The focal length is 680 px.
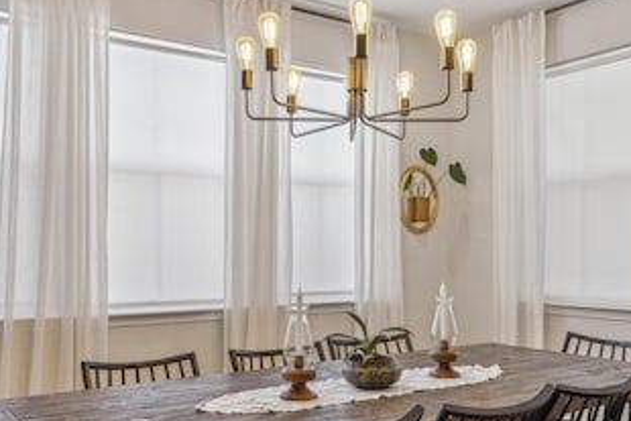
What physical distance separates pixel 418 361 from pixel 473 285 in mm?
1861

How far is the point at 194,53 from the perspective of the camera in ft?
13.1

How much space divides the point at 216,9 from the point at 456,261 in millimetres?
2409

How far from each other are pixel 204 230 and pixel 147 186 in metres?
0.41

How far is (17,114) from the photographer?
11.0 feet

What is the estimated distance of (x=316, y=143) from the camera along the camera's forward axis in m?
4.48

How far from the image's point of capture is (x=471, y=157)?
4931mm

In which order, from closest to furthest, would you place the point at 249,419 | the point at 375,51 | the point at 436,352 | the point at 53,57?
the point at 249,419
the point at 436,352
the point at 53,57
the point at 375,51

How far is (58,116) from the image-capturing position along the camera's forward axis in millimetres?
3442

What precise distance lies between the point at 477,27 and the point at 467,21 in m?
0.14

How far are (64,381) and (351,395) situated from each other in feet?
5.52

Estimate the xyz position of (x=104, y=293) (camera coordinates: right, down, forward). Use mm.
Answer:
(-1073, 431, 3469)

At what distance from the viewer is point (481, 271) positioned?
479 centimetres

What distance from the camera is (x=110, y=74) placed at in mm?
3774

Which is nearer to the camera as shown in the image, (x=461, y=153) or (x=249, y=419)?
(x=249, y=419)

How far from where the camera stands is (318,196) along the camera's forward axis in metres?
4.45

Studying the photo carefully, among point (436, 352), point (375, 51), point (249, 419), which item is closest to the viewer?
point (249, 419)

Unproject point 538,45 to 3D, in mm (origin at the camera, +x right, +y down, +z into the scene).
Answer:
(1417, -1036, 4403)

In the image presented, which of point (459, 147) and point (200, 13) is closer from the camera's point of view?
point (200, 13)

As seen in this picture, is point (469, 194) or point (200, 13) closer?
point (200, 13)

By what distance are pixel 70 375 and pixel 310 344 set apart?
1.60 meters

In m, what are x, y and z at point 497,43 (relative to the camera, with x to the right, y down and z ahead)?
(1.22, -1.11, 4.65)

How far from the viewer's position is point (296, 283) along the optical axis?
4.25 meters
